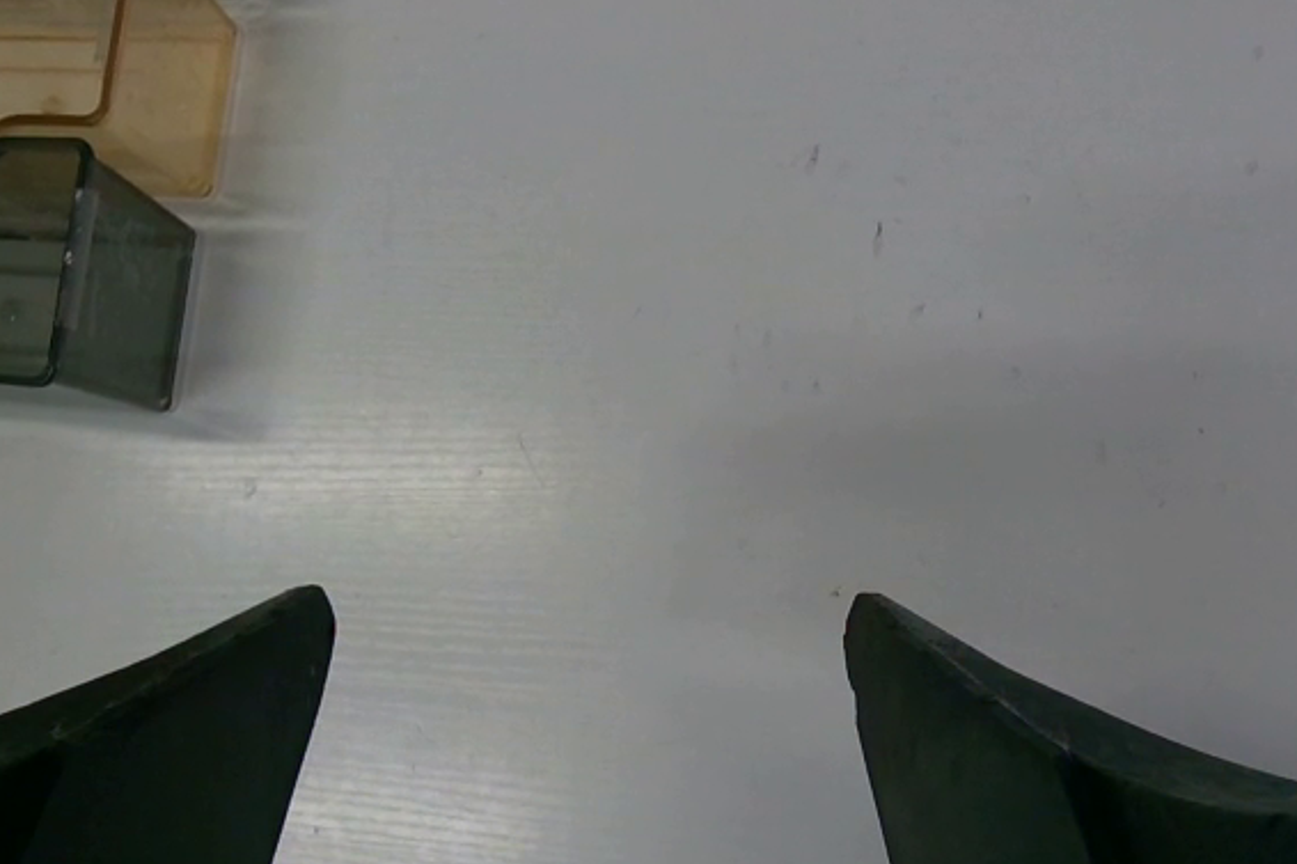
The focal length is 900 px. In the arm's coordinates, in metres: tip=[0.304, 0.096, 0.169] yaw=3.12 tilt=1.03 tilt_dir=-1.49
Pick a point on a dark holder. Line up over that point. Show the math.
Dark holder: pixel (19, 264)
Where the gripper would land: (681, 620)
Offset right in the image ≈ -0.254 m
Offset up in the image ≈ 0.136 m
Image right, in the arm's axes = (cos(yaw), sin(yaw)) = (cos(3.12), sin(3.12)) = (-1.000, 0.022)
Image up, in the arm's axes = (-sin(yaw), cos(yaw)) = (-0.022, -1.000)
Move = offset right × image right + offset up × image up = -0.254 × (-1.000, 0.022) + 0.136 × (-0.022, -1.000) = (0.251, -0.142) m
Goal = tip + move = (0.304, 0.096) + (0.251, -0.142) = (0.555, -0.046) m
Distance to move = √(0.251² + (-0.142)²) = 0.288 m
Already lined up (within 0.02 m)? 0.288 ≥ 0.02, so no
